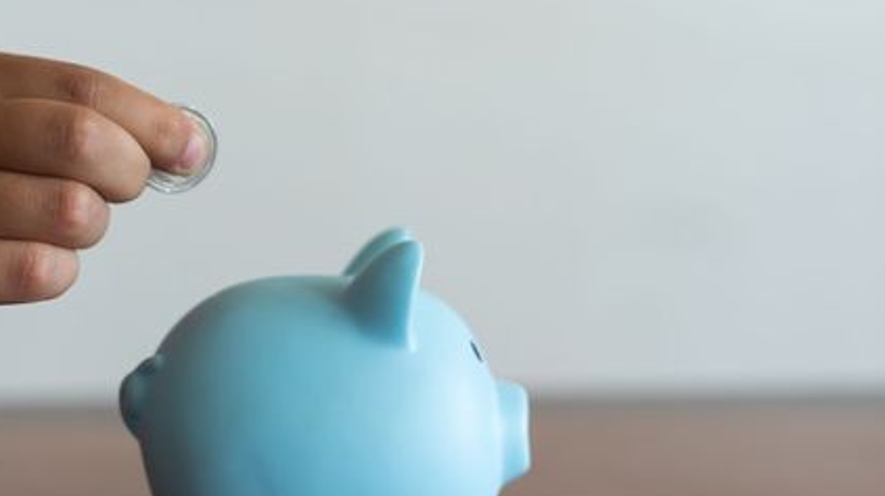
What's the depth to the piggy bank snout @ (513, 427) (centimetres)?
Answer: 63.5 centimetres
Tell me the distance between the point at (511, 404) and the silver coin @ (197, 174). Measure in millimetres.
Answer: 110 millimetres
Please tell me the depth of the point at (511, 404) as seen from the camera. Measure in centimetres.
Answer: 63.9 centimetres
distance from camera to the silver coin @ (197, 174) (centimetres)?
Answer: 61.4 centimetres
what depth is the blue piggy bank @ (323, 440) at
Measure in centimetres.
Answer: 60.6 centimetres
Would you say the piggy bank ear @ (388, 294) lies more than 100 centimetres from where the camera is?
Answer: no
